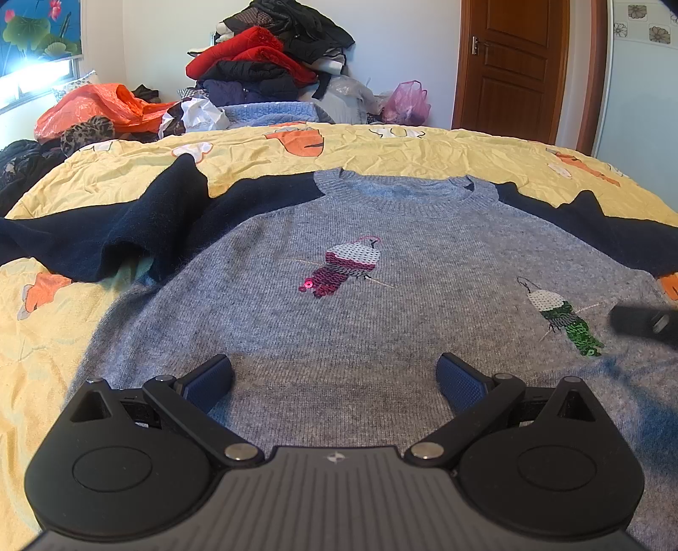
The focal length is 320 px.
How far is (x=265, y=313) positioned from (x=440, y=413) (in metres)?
0.100

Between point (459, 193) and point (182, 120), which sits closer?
point (459, 193)

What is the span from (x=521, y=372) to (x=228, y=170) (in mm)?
347

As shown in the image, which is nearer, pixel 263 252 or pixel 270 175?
pixel 263 252

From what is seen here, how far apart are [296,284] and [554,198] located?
13.71 inches

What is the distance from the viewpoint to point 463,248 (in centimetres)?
21.9

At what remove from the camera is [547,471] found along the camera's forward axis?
0.044 metres

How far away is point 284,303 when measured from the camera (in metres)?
0.170

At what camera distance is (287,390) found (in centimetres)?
13.0

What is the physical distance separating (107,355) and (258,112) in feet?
2.487

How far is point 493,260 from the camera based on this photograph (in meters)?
0.208

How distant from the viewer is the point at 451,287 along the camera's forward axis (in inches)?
7.25

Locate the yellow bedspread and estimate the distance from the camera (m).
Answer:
(381, 148), 0.415 m

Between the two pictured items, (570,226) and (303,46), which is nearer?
(570,226)

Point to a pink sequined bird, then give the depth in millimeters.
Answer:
(349,265), 200 millimeters

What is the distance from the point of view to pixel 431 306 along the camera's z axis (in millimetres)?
171

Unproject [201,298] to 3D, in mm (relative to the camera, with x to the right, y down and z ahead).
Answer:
(-75, 9, 167)

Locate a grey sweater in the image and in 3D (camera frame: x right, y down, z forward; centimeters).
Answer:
[339, 322], at (0.3, 2.1, 16.1)

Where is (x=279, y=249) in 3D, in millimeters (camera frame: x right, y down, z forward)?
(-37, -22, 212)

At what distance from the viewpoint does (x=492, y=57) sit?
1.596 metres
